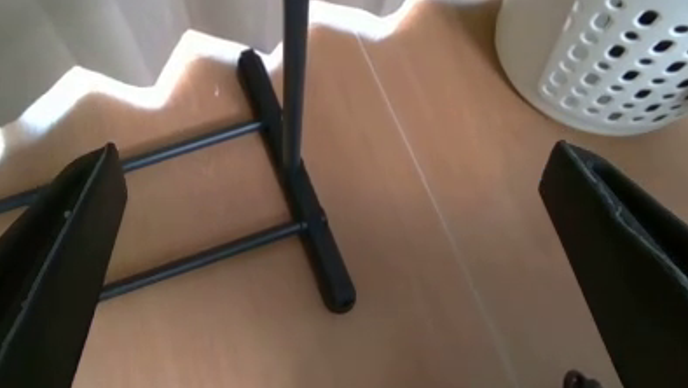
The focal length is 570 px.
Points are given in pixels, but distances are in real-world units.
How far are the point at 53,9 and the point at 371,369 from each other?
0.586 meters

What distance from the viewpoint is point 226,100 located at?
83.4cm

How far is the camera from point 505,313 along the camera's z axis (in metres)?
0.759

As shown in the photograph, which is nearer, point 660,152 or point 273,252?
point 273,252

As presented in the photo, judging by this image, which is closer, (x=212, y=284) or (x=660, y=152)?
(x=212, y=284)

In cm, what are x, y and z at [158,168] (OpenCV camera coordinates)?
(-26.1, -3.6, 78.3)

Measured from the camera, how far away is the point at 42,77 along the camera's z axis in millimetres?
746

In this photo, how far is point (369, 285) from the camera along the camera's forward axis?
753mm

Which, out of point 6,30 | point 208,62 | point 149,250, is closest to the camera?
point 6,30

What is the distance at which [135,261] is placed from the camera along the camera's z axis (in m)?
0.731

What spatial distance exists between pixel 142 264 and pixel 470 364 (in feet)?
1.429

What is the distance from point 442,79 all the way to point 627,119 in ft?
0.844

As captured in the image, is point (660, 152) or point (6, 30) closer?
point (6, 30)

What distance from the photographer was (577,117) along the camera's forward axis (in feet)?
2.710

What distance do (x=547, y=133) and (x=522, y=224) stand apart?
0.152m

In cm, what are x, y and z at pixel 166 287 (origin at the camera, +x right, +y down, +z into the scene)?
(-22.9, 11.9, 72.3)

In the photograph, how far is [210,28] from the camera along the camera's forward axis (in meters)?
0.813

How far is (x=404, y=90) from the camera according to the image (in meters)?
0.872

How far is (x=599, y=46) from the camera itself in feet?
2.236

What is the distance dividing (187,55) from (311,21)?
201mm

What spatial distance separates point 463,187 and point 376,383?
0.964ft

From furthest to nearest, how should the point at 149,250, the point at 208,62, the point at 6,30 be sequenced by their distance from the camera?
the point at 208,62, the point at 149,250, the point at 6,30

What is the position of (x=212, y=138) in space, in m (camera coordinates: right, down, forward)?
(-0.186, -0.078, 0.794)
